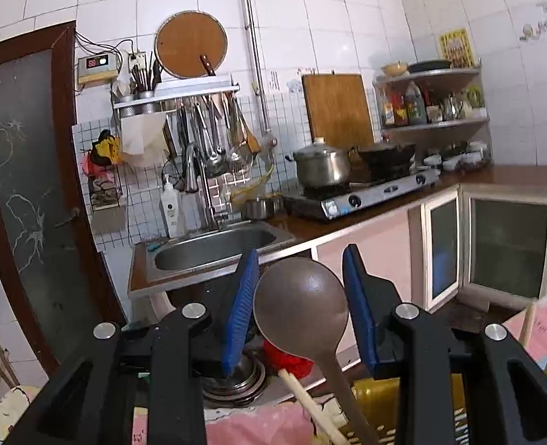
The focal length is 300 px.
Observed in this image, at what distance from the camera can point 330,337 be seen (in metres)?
0.11

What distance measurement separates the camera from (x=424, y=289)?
135.7cm

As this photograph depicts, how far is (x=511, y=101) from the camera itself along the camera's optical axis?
52.27 inches

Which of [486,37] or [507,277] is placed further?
[486,37]

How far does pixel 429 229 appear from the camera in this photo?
129.1 cm

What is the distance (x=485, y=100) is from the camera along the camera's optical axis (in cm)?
150.6

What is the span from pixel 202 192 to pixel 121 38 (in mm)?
873

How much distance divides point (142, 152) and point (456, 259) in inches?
64.93

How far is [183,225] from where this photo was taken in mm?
1388

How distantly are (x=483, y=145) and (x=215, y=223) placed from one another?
1.68 meters

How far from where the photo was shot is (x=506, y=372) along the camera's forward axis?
4.8 centimetres

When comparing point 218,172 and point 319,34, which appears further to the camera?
point 319,34

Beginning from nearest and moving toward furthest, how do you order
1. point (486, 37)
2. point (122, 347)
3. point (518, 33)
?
1. point (122, 347)
2. point (518, 33)
3. point (486, 37)

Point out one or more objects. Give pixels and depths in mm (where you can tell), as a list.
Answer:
- yellow slotted utensil basket (379, 402): 170 mm
- wooden chopstick (329, 432)
- pot (324, 163): 1222 mm
- tiled wall (286, 44): 1478 mm
- brown door (31, 182)
- steel sink (216, 251)

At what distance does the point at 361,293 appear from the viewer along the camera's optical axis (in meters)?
0.09

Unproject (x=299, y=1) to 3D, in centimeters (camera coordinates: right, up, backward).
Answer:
(13.3, 131.7, -146.0)

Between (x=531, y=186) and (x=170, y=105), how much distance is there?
1692 mm

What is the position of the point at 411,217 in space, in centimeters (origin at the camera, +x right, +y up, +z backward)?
(63.6, 1.0, -129.7)
